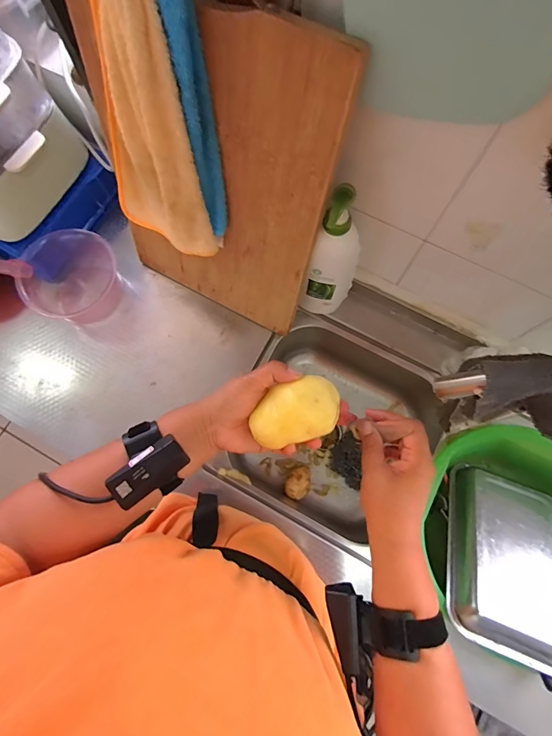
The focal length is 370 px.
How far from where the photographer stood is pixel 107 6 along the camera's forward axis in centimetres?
33.2

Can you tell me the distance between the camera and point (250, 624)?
271 mm

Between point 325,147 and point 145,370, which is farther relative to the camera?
point 145,370

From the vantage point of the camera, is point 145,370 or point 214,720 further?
point 145,370

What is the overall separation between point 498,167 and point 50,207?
70.2 centimetres

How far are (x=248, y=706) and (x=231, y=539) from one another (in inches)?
8.17

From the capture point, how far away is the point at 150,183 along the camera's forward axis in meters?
0.53

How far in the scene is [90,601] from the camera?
0.22 m

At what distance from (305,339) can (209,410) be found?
482 mm

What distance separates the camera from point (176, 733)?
186mm

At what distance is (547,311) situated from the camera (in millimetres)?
533

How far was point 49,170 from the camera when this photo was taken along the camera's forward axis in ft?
2.03

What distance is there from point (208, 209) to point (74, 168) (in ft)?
1.17

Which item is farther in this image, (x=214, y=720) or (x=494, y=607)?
(x=494, y=607)

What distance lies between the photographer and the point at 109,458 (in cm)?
34.9

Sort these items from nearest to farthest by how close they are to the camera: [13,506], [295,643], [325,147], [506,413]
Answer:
1. [295,643]
2. [13,506]
3. [325,147]
4. [506,413]

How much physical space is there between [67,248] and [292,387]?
23.63 inches

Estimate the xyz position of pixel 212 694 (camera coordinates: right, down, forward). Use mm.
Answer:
(-36, 187, 210)

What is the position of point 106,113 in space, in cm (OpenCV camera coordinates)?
(-20.9, -31.5, 45.4)

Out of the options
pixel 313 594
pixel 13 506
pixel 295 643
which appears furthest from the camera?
pixel 313 594

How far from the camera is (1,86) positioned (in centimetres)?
48.5

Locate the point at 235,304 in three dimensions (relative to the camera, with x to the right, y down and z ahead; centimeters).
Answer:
(-7.5, -11.8, 68.1)

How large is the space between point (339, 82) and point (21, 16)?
0.59m
